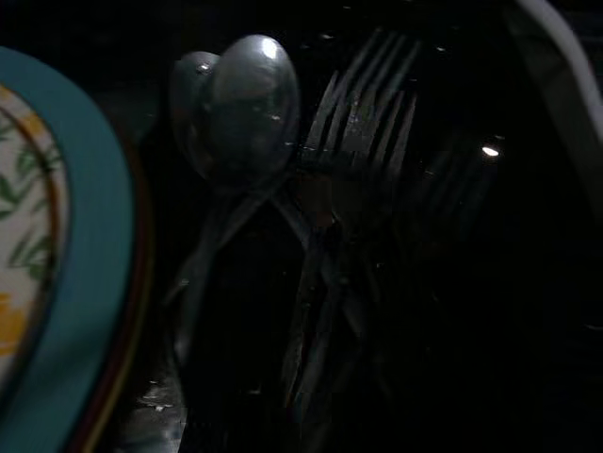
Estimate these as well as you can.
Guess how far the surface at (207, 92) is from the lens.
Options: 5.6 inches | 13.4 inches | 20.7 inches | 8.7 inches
5.6 inches
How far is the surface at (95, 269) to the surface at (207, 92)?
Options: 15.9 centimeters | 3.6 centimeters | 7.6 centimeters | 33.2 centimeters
7.6 centimeters
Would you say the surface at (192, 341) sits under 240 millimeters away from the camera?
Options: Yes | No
Yes
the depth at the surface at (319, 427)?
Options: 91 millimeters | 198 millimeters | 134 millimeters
91 millimeters
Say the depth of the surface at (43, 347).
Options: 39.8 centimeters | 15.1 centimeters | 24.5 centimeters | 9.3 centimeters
9.3 centimeters
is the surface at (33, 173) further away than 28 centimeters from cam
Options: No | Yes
No
